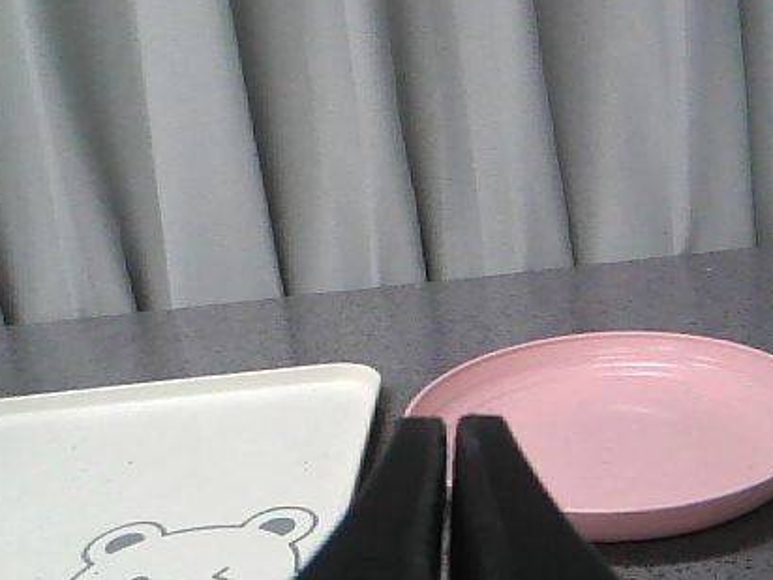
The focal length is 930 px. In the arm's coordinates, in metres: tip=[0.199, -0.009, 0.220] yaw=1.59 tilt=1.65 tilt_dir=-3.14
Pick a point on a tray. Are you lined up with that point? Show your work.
Tray: pixel (117, 488)
Where the gripper would land if lowered vertically: below the image
Offset right in the image ≈ -0.189 m
Offset up in the image ≈ 0.324 m
Image right, in the arm's axes = (cos(yaw), sin(yaw)) = (cos(1.59), sin(1.59)) = (-0.019, 1.000)
Image up, in the arm's axes = (-sin(yaw), cos(yaw)) = (-1.000, -0.019)
Move = offset right × image right + offset up × image up = -0.189 × (-0.019, 1.000) + 0.324 × (-1.000, -0.019) = (-0.320, -0.195) m
Target = tip + move = (0.199, -0.009) + (-0.320, -0.195) = (-0.121, -0.204) m
Distance to move = √((-0.320)² + (-0.195)²) = 0.375 m
Lined up (within 0.02 m)? 0.375 ≥ 0.02, so no
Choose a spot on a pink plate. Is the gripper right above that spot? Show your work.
Pink plate: pixel (621, 428)
Where the gripper would land if lowered vertically: below the image
Offset right in the image ≈ 0.071 m
Offset up in the image ≈ 0.321 m
Image right, in the arm's axes = (cos(yaw), sin(yaw)) = (cos(1.59), sin(1.59)) = (-0.019, 1.000)
Image up, in the arm's axes = (-sin(yaw), cos(yaw)) = (-1.000, -0.019)
Move = offset right × image right + offset up × image up = 0.071 × (-0.019, 1.000) + 0.321 × (-1.000, -0.019) = (-0.322, 0.065) m
Target = tip + move = (0.199, -0.009) + (-0.322, 0.065) = (-0.123, 0.056) m
Distance to move = √((-0.322)² + 0.065²) = 0.328 m
Lined up (within 0.02 m)? 0.328 ≥ 0.02, so no
